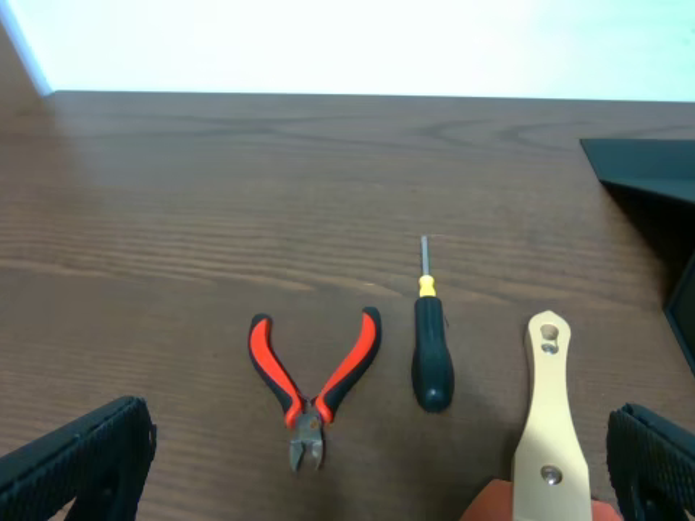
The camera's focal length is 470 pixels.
[INFO] point (x=96, y=342) range from camera: 326 mm
[INFO] point (x=228, y=185) distance to camera: 466 mm
[INFO] point (x=246, y=369) depth value: 296 mm
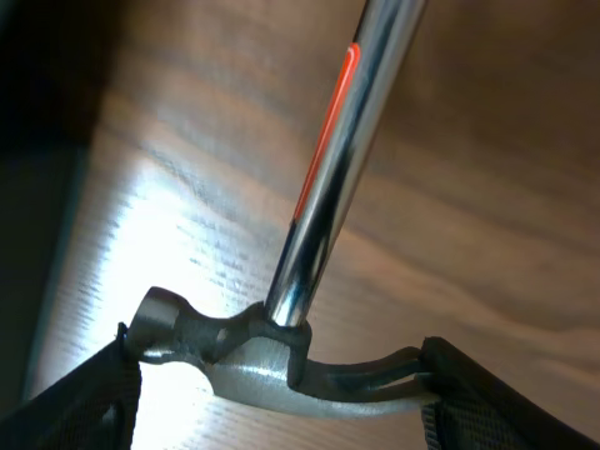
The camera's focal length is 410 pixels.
[INFO] point (x=583, y=358) range from camera: 190 mm
[INFO] point (x=450, y=84) distance to camera: 156 mm
[INFO] point (x=459, y=415) depth value: 76 mm
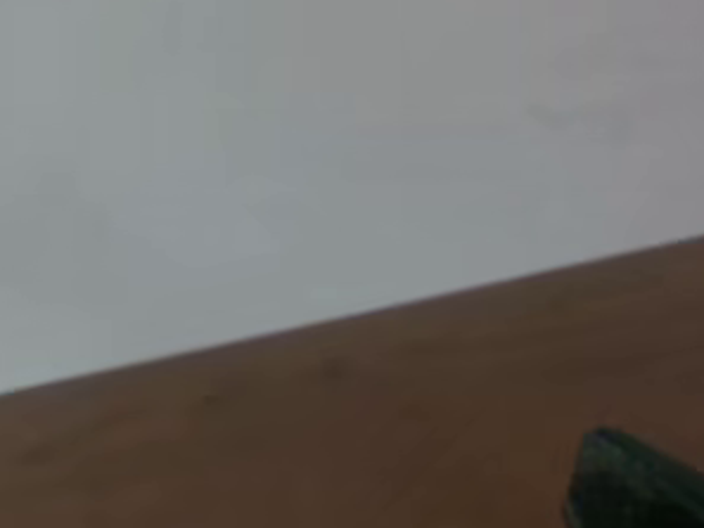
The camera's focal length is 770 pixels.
[INFO] point (x=679, y=245) range from camera: 731 mm
[INFO] point (x=574, y=512) distance to camera: 105 mm
[INFO] point (x=50, y=41) depth value: 538 mm
